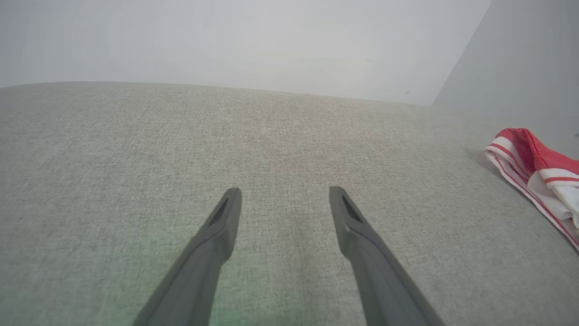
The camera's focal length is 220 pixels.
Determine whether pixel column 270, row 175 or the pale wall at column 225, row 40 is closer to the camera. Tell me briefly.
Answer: Looks like pixel column 270, row 175.
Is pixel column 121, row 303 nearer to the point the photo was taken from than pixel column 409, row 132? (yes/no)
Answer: Yes
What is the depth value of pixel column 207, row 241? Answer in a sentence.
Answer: It's roughly 7.4 centimeters from the lens.
